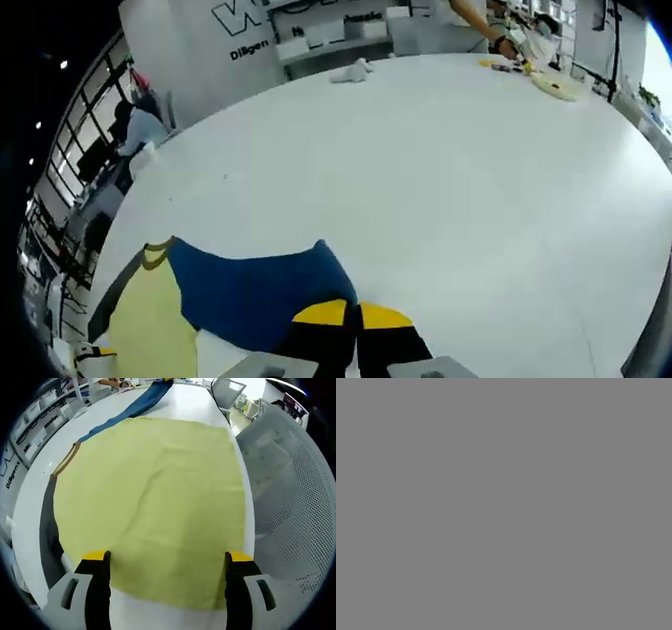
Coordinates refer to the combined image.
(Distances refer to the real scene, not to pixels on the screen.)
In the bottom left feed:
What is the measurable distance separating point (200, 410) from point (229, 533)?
1.336 ft

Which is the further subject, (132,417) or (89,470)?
(132,417)

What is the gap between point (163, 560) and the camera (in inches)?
4.36

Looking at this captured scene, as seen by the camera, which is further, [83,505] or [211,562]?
[83,505]

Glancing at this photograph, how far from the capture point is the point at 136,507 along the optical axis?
0.135 meters

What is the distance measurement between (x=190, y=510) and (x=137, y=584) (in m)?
0.110

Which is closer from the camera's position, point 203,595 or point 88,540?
point 203,595

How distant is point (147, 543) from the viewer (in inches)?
4.64

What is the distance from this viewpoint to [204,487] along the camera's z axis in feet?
0.488

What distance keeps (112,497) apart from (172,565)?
117 mm

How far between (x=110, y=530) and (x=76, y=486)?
0.388 ft

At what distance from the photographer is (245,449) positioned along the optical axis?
0.201 m

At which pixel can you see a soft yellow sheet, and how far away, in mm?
(152, 504), 137 mm

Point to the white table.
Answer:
(178, 404)

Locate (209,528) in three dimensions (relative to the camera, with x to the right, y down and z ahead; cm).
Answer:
(4.8, 3.0, 12.6)

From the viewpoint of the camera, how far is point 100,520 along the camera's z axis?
0.126m

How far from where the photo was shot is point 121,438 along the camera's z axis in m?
0.198

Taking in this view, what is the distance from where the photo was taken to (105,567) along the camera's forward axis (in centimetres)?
7.2

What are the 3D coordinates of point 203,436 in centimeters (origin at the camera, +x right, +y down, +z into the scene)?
(7.2, -14.8, 20.4)
